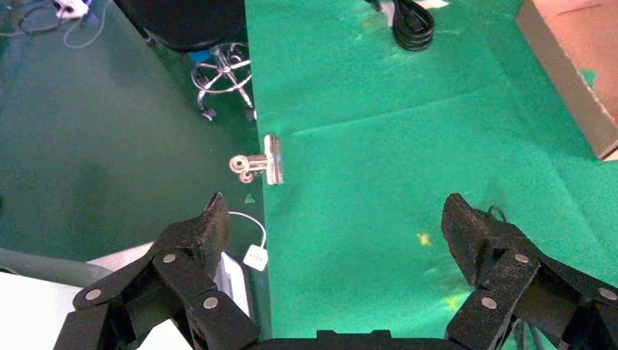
Input: Is the point at 570,240 more remote from the camera than the point at 272,134?
Output: No.
Input: Is the point at 132,57 more remote from the camera than the point at 439,114?
Output: Yes.
Input: Is the point at 274,129 more remote from the camera than the point at 83,234?
Output: No.
Input: From the camera, how far is the point at 129,77?
Output: 69.7 inches.
Input: What distance is there between the point at 132,57 and the point at 274,129?
Output: 69.5 inches.
